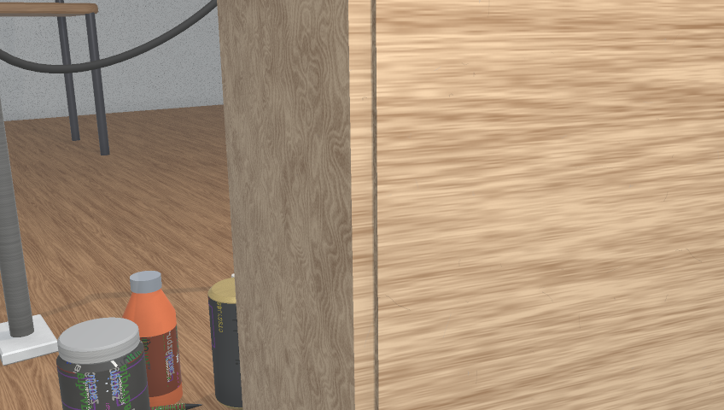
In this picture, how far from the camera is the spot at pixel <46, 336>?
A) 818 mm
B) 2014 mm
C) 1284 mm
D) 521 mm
A
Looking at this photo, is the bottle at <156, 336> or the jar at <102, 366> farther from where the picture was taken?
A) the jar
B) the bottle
B
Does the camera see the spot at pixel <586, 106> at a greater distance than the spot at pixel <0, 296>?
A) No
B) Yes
A
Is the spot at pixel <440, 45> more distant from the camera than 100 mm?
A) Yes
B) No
A
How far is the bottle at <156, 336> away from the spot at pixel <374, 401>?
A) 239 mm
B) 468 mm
B
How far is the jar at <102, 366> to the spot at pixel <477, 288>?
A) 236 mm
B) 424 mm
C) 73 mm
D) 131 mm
B
